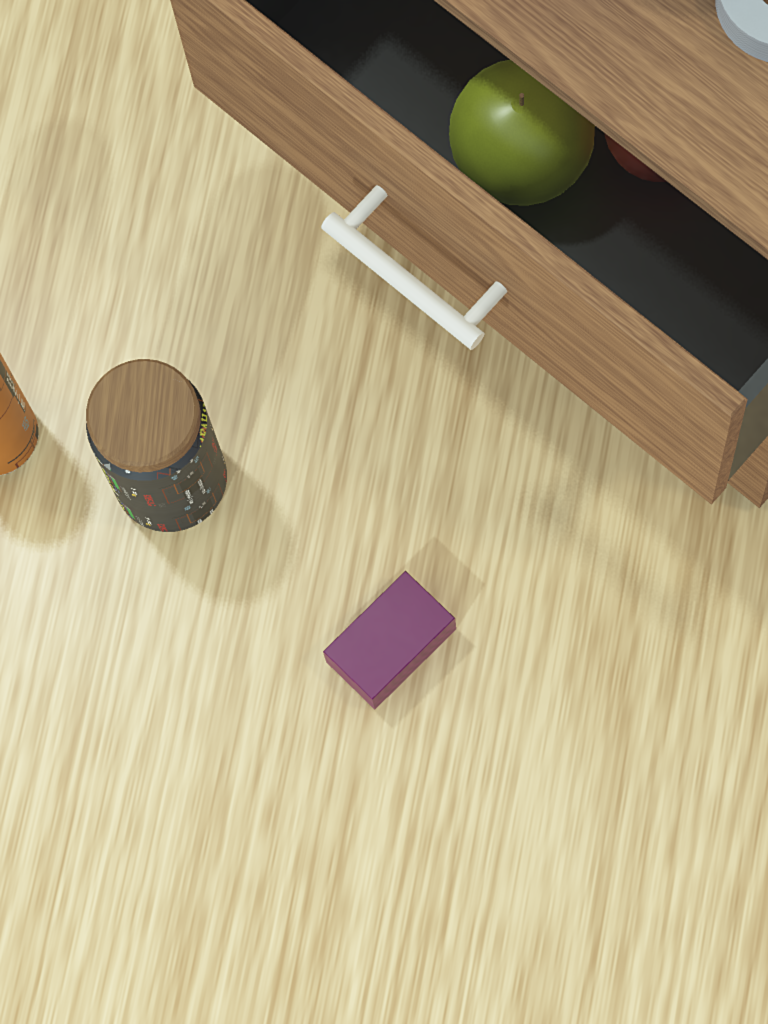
distance from camera to the jar located at (x=156, y=445)? In metres, please. Tell me briefly.
About 1.49 m from the camera.

From the jar located at (x=156, y=445), how far is the block located at (x=390, y=640)? In metres, please. Tell me briefly.
About 0.18 m apart.

How far does the block located at (x=390, y=640) lie from the point of view of this shot? In metres, please. Tell me briefly.
Approximately 1.55 m.

distance from camera to the surface at (x=742, y=382)? In metres, please. Tell me briefly.
I'd say 1.43 m.

The surface at (x=742, y=382) to the surface at (x=120, y=421), how far? In metres, please. Tell me briefly.
They're about 0.34 m apart.

Please tell me the depth of the surface at (x=670, y=55) as seen from the camera. In metres, please. Tell me briefly.
Roughly 1.32 m.

Compute the depth of the surface at (x=120, y=421) in camera coordinates. In metres, please. Tell me briefly.
About 1.49 m from the camera.

